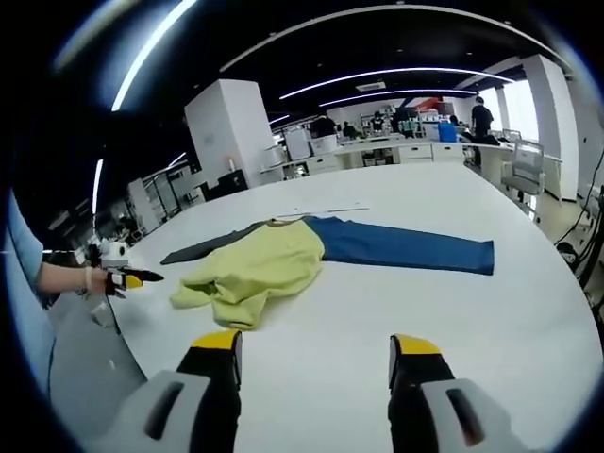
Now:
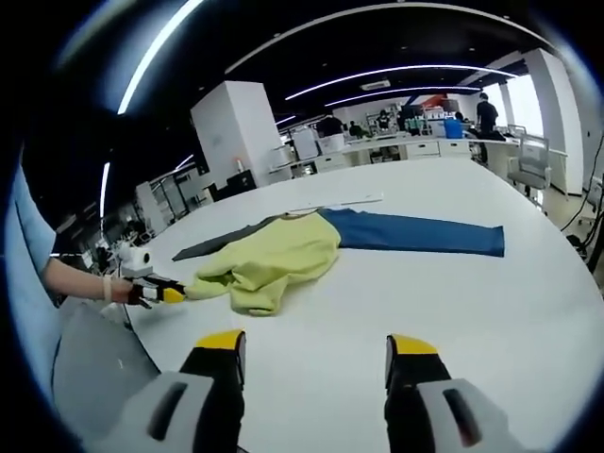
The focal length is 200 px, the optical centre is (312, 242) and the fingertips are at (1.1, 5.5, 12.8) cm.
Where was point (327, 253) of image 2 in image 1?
[308, 266]
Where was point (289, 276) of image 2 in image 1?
[269, 290]
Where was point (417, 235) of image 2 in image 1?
[403, 249]
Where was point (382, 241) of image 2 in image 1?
[367, 254]
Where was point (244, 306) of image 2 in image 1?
[226, 319]
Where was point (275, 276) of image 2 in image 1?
[255, 289]
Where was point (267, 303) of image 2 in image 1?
[246, 317]
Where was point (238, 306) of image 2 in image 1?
[220, 318]
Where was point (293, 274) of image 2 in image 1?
[272, 288]
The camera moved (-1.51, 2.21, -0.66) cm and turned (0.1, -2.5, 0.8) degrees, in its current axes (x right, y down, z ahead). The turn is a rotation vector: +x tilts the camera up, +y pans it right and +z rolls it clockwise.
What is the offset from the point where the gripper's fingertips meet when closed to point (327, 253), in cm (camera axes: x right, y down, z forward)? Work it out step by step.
Same point in image 1: (308, 266)
Lens distortion: small
Without the rotation = (308, 266) rotated by (-0.1, 2.5, -0.8) degrees = (317, 266)
Shift in y = 266 - 253 = 13 px
Pixels from centre = 266 - 242 = 24 px
Depth = (focal length * move down - pixels from centre * move ahead) / shift = (200 * 2.21 - 24 * (-0.66)) / 13 = (442 - (-15.84)) / 13 = 457.84 / 13 = 35.2 cm
Right of the camera = (x - centre x) * depth / focal length = (327 - 312) * 35.2 / 200 = 2.6 cm
Down from the camera = (y - centre y) * depth / focal length = (253 - 242) * 35.2 / 200 = 1.9 cm
Offset = (right, down, depth) - fingertips = (2.6, 1.9, 35.2) - (1.1, 5.5, 12.8) = (1.5, -3.6, 22.4) cm
Is that point where the fingertips would close? no
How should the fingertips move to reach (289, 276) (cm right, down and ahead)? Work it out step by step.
Same point in image 1: (269, 290)
Lens distortion: too large to triangulate
Depth ~ 28.2 cm
Right of the camera ~ -3.4 cm
Down from the camera ~ 4.8 cm
Offset = (right, down, depth) - fingertips = (-3.4, 4.8, 28.2) - (1.1, 5.5, 12.8) = (-4.5, -0.7, 15.4) cm
Is that point where the fingertips would close? no
